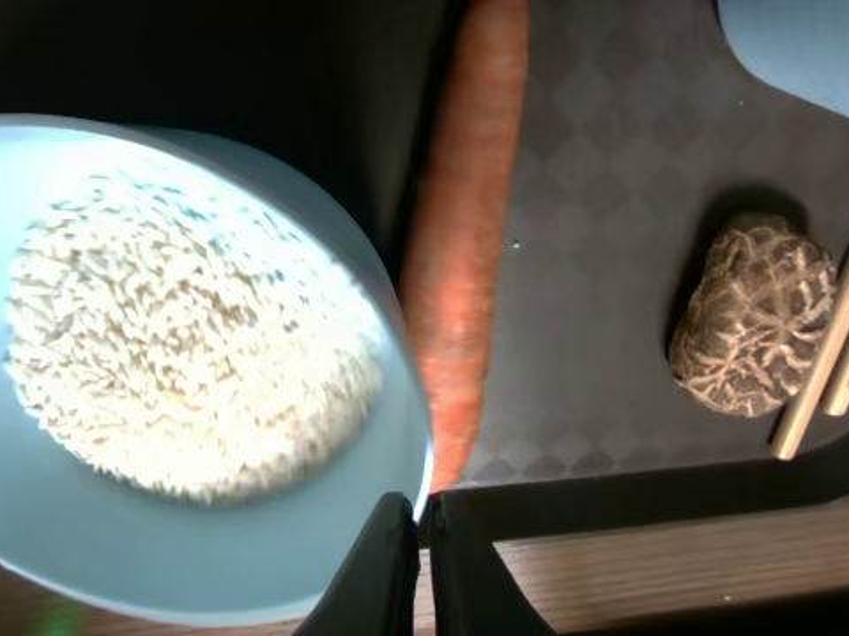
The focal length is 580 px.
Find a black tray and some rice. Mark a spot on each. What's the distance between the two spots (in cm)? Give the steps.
Black tray: at (298, 76), depth: about 13.3 cm
Rice: at (191, 364), depth: about 13.8 cm
Offset across the image: about 7.3 cm
Depth offset = 13.8 - 13.3 = 0.5 cm
Distance = sqrt(offset across the image^2 + depth offset^2) = sqrt(7.3^2 + 0.5^2) = 7.3 cm
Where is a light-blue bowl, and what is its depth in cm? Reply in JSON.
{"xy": [172, 562], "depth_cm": 14.4}
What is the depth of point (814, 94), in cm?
12.2
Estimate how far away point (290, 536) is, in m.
0.145
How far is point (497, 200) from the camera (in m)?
0.138
